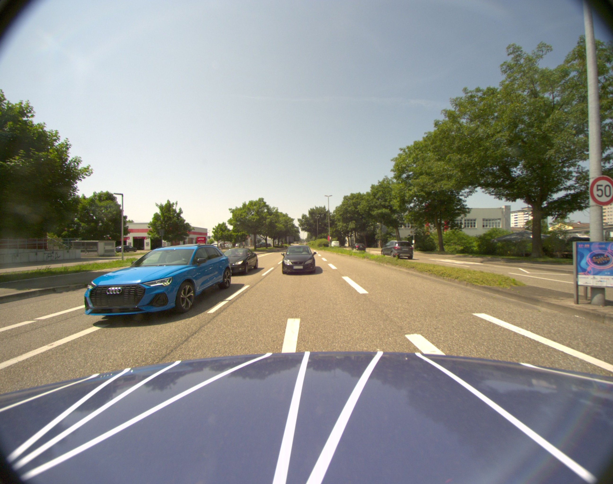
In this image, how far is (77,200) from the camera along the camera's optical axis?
11902mm

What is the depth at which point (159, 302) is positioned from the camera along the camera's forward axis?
4.41 metres

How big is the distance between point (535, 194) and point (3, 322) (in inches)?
1167

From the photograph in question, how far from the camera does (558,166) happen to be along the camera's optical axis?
1493 cm

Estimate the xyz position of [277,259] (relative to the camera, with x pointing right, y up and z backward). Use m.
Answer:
(-3.11, -1.56, -22.17)

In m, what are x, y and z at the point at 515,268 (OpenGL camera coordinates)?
(13.71, -1.59, -14.21)

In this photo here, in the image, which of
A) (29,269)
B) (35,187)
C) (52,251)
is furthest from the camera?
(52,251)

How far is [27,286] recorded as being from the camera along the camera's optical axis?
9.00 meters

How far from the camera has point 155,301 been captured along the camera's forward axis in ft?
14.0

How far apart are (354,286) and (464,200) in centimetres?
2639

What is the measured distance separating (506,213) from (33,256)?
101741 millimetres

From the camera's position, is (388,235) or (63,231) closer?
(63,231)

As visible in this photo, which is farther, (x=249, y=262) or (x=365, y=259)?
(x=365, y=259)

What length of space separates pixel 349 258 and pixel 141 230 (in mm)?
58268

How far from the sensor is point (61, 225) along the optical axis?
10.7 metres

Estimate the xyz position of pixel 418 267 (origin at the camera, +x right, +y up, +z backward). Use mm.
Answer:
(5210, -1107, -10177)

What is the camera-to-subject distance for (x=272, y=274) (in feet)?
38.4

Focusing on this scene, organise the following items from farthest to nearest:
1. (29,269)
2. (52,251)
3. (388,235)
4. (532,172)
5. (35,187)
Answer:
1. (388,235)
2. (52,251)
3. (532,172)
4. (29,269)
5. (35,187)

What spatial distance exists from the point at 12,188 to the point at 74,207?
10.1ft

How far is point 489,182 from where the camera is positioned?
18.3m

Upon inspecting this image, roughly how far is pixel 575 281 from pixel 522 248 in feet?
78.1

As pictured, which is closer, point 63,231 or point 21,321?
point 21,321

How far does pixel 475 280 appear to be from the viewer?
682cm
